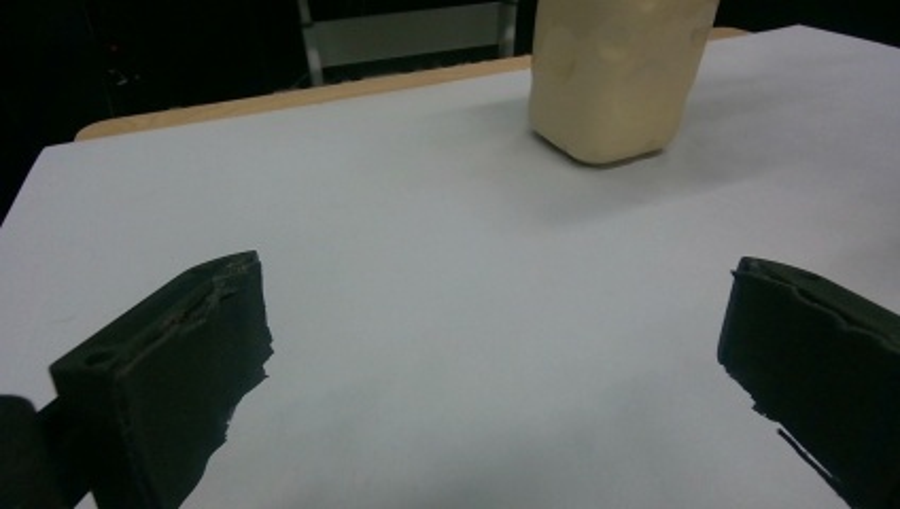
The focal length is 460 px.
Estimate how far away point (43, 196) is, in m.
0.282
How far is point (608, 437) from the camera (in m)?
0.158
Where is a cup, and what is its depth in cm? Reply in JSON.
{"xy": [616, 75], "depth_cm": 25.5}
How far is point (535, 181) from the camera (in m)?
0.288
